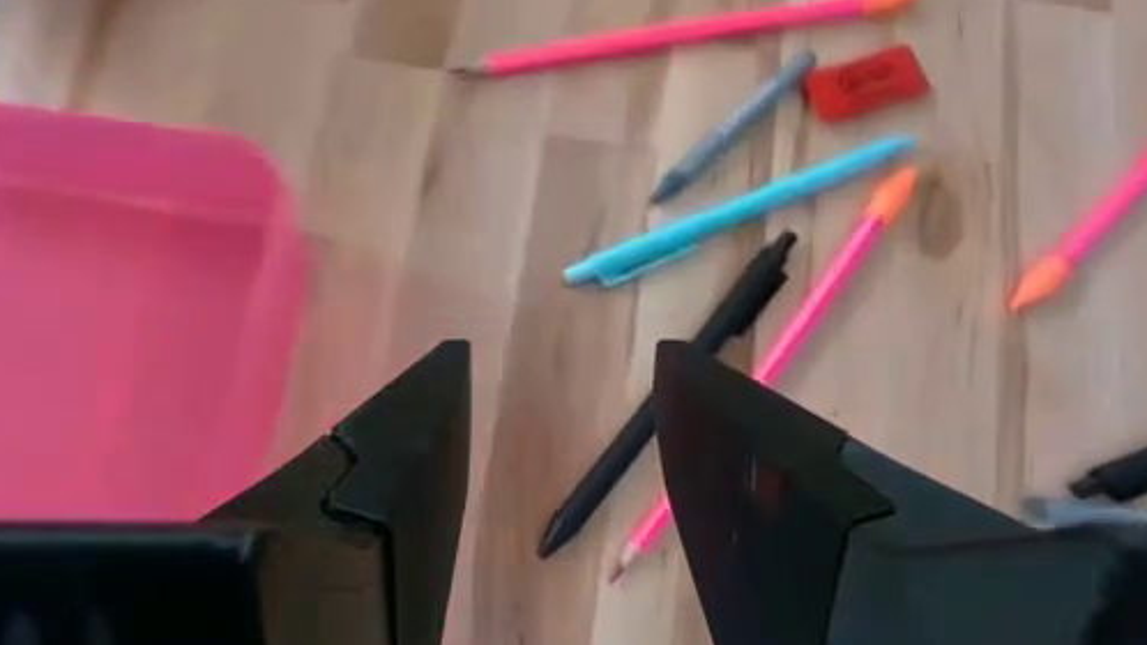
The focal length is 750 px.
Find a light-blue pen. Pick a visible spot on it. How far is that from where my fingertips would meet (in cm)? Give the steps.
Where the fingertips would meet: pixel (576, 379), depth: about 11.0 cm
Light-blue pen: pixel (669, 243), depth: about 27.6 cm
Forward = object depth - fingertip depth = 27.6 - 11.0 = 16.6 cm
Right of the fingertips: about 5.0 cm
Down from the fingertips: about -2.1 cm
Distance = sqrt(forward^2 + right^2 + down^2) = sqrt(16.6^2 + 5.0^2 + (-2.1)^2) = 17.5 cm
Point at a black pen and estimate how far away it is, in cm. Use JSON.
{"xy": [745, 300], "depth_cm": 27.1}
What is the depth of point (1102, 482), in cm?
25.5
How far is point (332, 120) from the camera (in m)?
0.292
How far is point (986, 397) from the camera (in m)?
0.265
